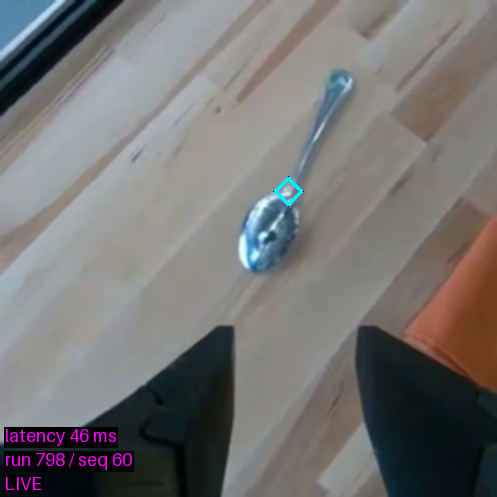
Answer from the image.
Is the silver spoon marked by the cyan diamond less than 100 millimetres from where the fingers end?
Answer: No.
